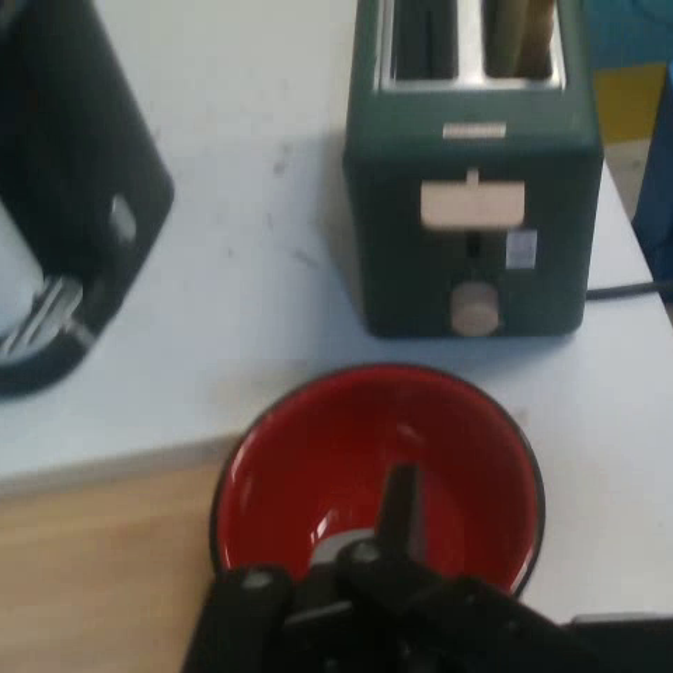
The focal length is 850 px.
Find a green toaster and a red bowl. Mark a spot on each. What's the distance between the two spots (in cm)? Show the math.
Green toaster: pixel (474, 167), depth ≈ 40.7 cm
Red bowl: pixel (303, 483), depth ≈ 44.2 cm
Difference in the image plane ≈ 18.0 cm
Depth difference = 44.2 - 40.7 = 3.5 cm
Straight-line distance = √(difference in the image plane² + depth difference²) = √(18.0² + 3.5²) = 18.3 cm
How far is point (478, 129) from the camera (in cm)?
40.4
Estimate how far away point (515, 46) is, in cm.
45.3
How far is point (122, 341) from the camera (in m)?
0.533
